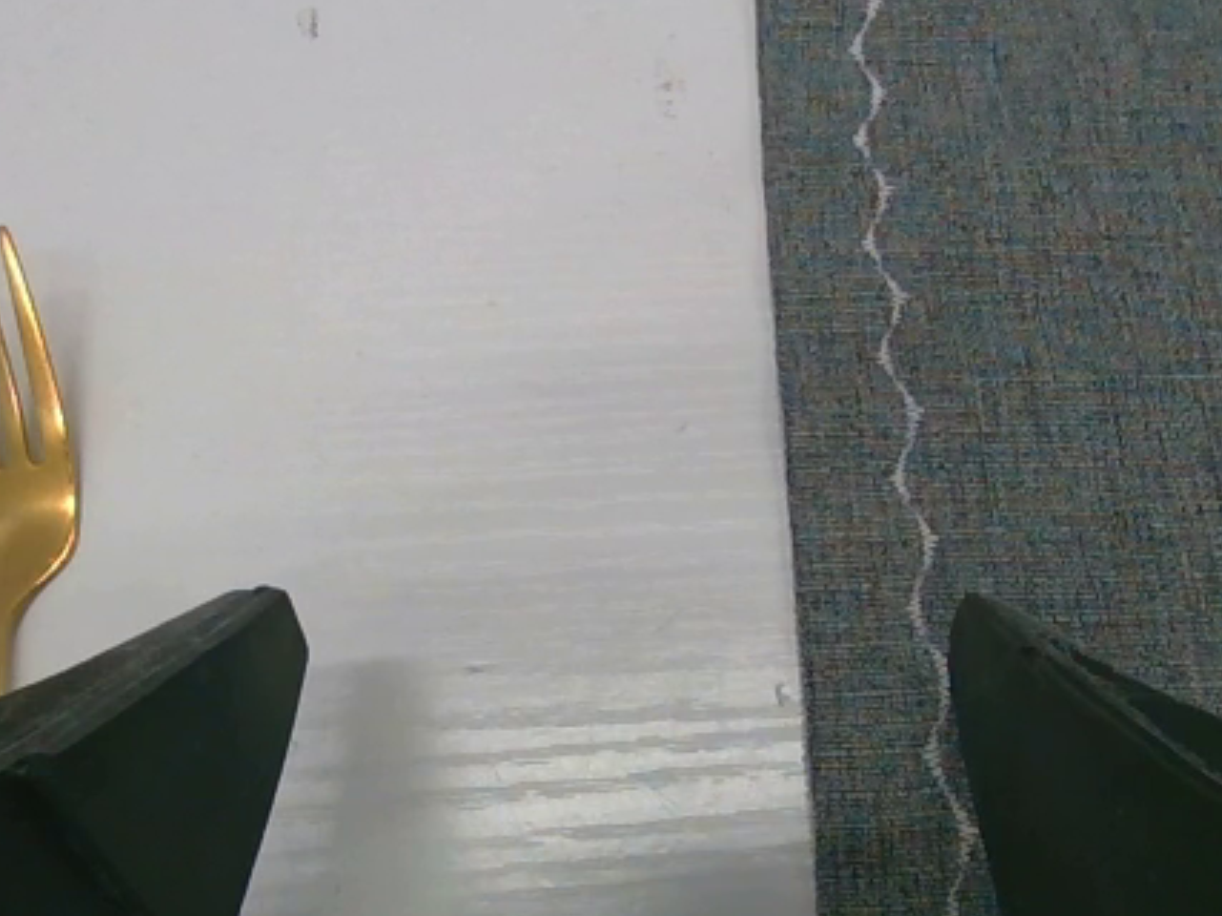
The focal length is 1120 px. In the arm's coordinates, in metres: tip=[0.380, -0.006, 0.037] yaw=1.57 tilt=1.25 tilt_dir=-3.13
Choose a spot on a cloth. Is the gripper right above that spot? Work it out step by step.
Cloth: at (1160, 90)
Where the gripper would land: (634, 669)
Offset right in the picture ≈ 0.101 m
Offset up in the picture ≈ 0.114 m
Picture right, in the arm's axes = (cos(yaw), sin(yaw)) = (cos(1.57), sin(1.57)) = (0.001, 1.000)
Picture up, in the arm's axes = (-sin(yaw), cos(yaw)) = (-1.000, 0.001)
Move = offset right × picture right + offset up × picture up = 0.101 × (0.001, 1.000) + 0.114 × (-1.000, 0.001) = (-0.114, 0.101) m
New position = tip + move = (0.380, -0.006) + (-0.114, 0.101) = (0.266, 0.095) m
Distance to move = √((-0.114)² + 0.101²) = 0.152 m
Lined up (within 0.02 m)? 0.152 ≥ 0.02, so no
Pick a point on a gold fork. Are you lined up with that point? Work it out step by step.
Gold fork: at (7, 493)
Where the gripper would land: (634, 669)
Offset right in the picture ≈ -0.111 m
Offset up in the picture ≈ 0.029 m
Picture right, in the arm's axes = (cos(yaw), sin(yaw)) = (cos(1.57), sin(1.57)) = (0.001, 1.000)
Picture up, in the arm's axes = (-sin(yaw), cos(yaw)) = (-1.000, 0.001)
Move = offset right × picture right + offset up × picture up = -0.111 × (0.001, 1.000) + 0.029 × (-1.000, 0.001) = (-0.029, -0.111) m
New position = tip + move = (0.380, -0.006) + (-0.029, -0.111) = (0.351, -0.117) m
Distance to move = √((-0.029)² + (-0.111)²) = 0.115 m
Lined up (within 0.02 m)? 0.115 ≥ 0.02, so no
